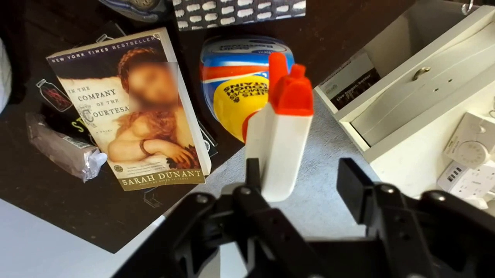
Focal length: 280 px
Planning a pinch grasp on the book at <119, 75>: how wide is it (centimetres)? The book at <119, 75>: about 13.5 cm.
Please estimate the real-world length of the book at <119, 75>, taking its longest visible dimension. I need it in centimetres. Approximately 20.6 cm.
